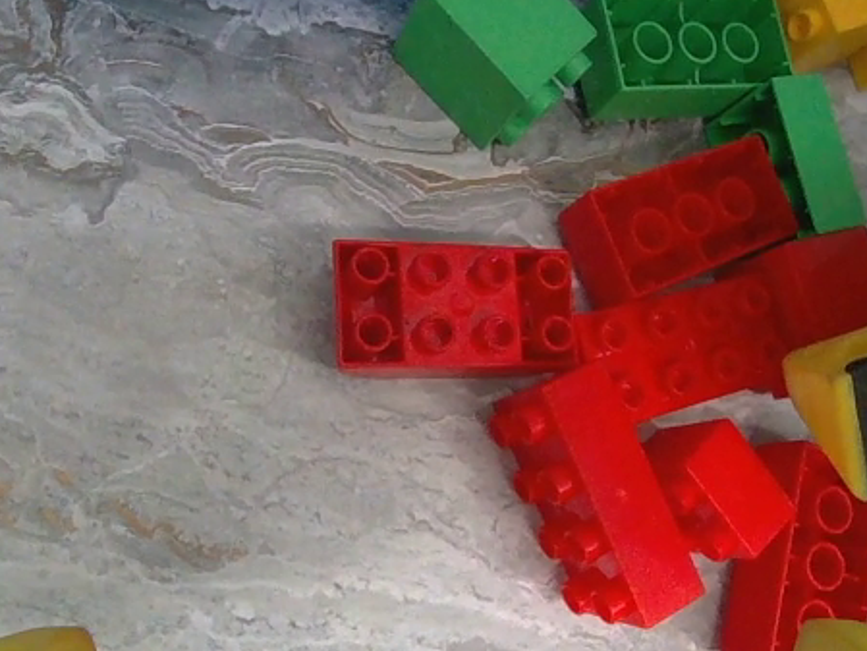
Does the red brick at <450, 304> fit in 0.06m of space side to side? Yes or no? yes
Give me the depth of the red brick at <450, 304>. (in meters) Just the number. 0.190
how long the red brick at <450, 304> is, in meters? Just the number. 0.063
